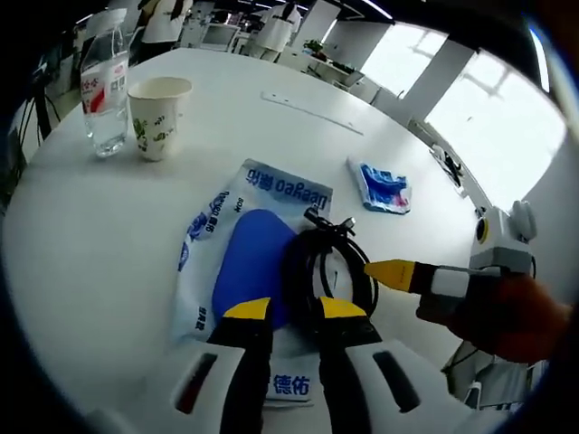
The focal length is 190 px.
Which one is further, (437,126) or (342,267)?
(437,126)

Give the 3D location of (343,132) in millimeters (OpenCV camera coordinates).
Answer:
(114, -197, 415)

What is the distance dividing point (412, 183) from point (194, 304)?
0.53 meters

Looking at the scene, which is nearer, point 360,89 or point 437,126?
point 437,126

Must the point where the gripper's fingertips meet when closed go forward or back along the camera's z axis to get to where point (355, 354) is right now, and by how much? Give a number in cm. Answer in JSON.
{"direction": "back", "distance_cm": 7.2}

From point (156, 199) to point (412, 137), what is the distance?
4.252 feet

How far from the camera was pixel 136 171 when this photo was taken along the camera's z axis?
14.8cm

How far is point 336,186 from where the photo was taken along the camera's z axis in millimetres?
267

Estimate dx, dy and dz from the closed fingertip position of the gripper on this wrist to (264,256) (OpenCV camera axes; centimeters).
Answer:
(-2.2, -1.7, 2.7)

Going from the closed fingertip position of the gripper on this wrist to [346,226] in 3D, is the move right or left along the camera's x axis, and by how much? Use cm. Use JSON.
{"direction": "right", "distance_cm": 5.4}

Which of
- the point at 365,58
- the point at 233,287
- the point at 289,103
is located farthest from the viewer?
the point at 365,58

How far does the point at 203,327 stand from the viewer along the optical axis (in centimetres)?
10.0

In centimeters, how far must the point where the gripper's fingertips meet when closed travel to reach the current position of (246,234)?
6.0

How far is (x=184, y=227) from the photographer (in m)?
0.14

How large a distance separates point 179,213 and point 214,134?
0.14 m

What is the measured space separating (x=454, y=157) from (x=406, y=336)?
2.53m

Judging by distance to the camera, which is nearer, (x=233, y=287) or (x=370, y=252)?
(x=233, y=287)

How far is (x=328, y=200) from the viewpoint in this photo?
0.21 metres

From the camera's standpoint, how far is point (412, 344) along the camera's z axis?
16.1 cm

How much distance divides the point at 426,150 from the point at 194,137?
1345 mm

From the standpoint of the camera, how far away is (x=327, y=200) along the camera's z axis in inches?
8.11

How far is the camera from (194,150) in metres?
0.20

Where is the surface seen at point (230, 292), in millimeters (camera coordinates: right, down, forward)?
(-47, 55, 124)

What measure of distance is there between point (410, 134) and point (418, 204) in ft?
3.20

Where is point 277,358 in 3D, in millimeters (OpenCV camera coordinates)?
(-13, 103, 108)

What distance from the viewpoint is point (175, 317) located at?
0.10 m

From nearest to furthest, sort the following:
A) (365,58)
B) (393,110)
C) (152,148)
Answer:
(152,148), (393,110), (365,58)
